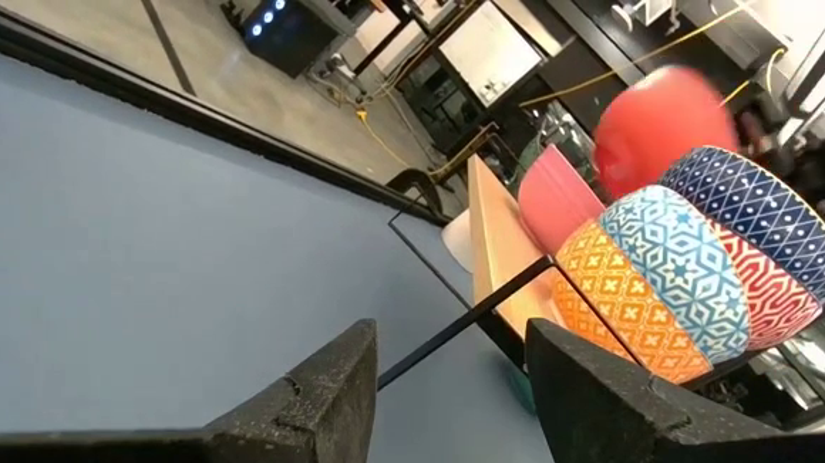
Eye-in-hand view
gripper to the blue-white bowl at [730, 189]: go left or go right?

right

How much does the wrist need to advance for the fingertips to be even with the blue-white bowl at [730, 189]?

13.5 centimeters

